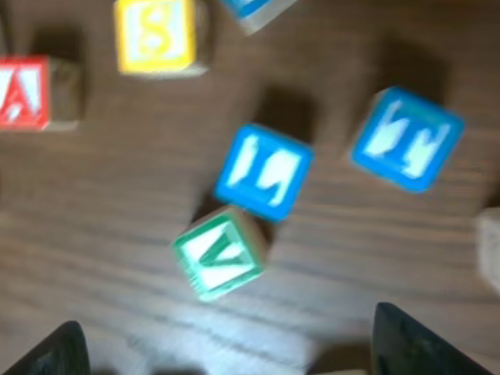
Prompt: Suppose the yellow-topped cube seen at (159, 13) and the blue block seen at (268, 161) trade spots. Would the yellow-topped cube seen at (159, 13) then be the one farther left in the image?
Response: no

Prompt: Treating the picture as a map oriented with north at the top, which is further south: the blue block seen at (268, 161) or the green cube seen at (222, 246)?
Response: the green cube

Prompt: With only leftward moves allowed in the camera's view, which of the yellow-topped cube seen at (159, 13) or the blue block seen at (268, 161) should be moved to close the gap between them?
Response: the blue block

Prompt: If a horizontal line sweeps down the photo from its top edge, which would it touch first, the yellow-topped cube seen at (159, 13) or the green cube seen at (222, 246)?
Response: the yellow-topped cube

